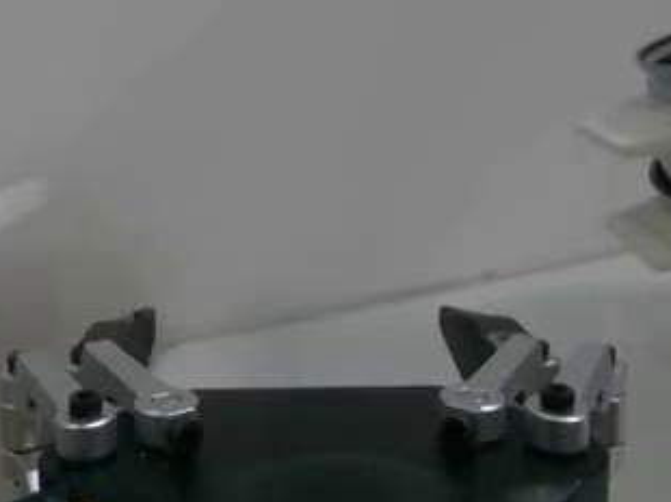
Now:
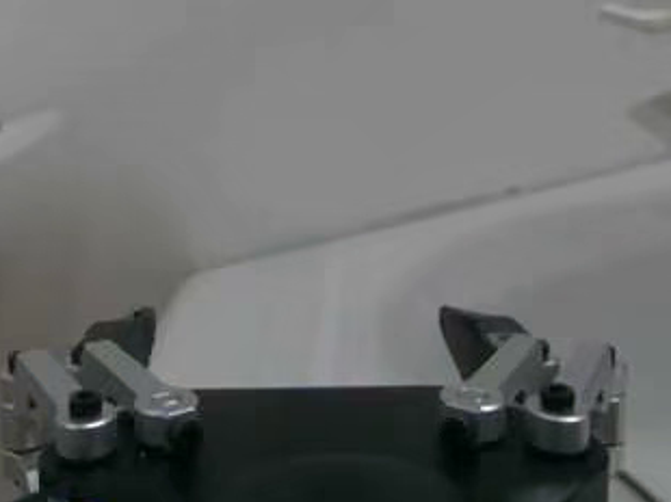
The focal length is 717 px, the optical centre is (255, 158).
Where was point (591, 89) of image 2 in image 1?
[568, 180]
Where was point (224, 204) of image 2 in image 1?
[206, 278]
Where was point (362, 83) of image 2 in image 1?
[346, 165]
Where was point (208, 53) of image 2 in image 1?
[197, 130]
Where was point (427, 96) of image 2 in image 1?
[409, 180]
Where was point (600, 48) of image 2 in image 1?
[576, 141]
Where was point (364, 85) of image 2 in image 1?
[348, 167]
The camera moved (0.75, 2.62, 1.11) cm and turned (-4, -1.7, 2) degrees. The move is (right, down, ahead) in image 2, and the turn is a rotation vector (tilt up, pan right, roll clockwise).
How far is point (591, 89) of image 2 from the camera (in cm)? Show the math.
Same point in image 1: (568, 180)
Lens distortion: small
With the camera's turn undone = (568, 180) rotated by (4, 1.7, -2) degrees = (594, 118)
Disparity in y = 118 − 89 = 29 px
Pixels from centre = 118 − 158 = -40 px
Depth = (focal length × move down − pixels from centre × move ahead) / disparity = (717 × 2.62 − (-40) × 1.11) / 29 = (1878.54 − (-44.4)) / 29 = 1922.94 / 29 = 66.3 cm
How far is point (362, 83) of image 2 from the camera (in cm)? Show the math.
Same point in image 1: (346, 165)
Lens distortion: small
With the camera's turn undone = (346, 165) rotated by (4, 1.7, -2) degrees = (367, 111)
Disparity in y = 111 − 83 = 28 px
Pixels from centre = 111 − 158 = -47 px
Depth = (focal length × move down − pixels from centre × move ahead) / disparity = (717 × 2.62 − (-47) × 1.11) / 28 = (1878.54 − (-52.17)) / 28 = 1930.71 / 28 = 69.0 cm
